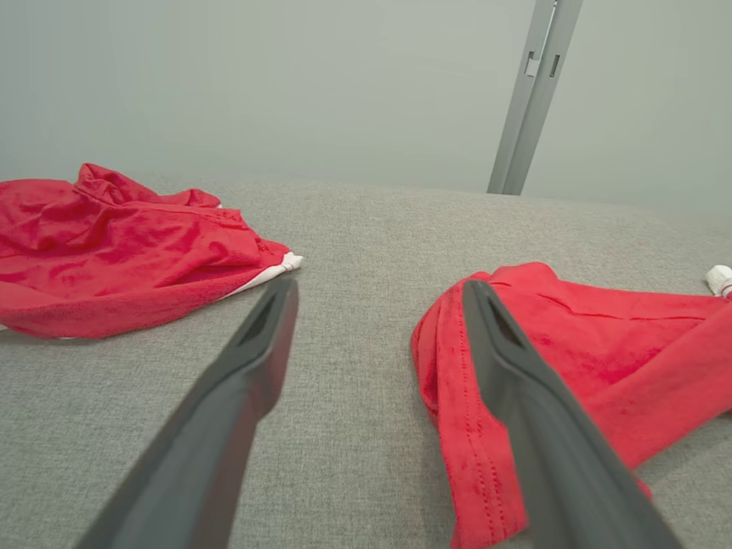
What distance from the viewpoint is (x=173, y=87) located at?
2.256 feet

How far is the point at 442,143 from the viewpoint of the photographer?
758 millimetres

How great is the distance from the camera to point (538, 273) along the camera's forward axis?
262 mm

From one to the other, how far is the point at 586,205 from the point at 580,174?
0.361 metres

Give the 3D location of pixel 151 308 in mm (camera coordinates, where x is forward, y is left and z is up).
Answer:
(243, 126, -20)

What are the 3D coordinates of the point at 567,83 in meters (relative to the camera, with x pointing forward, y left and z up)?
(0.711, -0.349, 0.331)

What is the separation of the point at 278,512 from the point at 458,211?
0.329 m

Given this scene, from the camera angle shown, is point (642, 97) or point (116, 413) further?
point (642, 97)

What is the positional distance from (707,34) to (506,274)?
0.750 metres

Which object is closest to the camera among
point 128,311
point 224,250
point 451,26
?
point 128,311

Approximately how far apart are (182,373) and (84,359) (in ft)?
0.184

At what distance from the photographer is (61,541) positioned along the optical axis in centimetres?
16.1

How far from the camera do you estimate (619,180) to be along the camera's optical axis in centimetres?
81.3

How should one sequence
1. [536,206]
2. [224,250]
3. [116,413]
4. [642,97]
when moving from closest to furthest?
[116,413]
[224,250]
[536,206]
[642,97]

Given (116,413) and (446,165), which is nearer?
(116,413)

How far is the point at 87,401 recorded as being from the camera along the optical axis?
0.207 m

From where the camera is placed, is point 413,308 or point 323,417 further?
point 413,308

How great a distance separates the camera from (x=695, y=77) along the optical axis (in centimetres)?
70.6

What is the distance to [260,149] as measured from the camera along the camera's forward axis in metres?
0.752

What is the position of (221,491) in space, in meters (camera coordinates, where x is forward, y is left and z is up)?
(0.065, 0.023, -0.034)

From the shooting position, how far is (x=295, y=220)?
1.225 ft

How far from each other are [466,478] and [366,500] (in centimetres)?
5.3
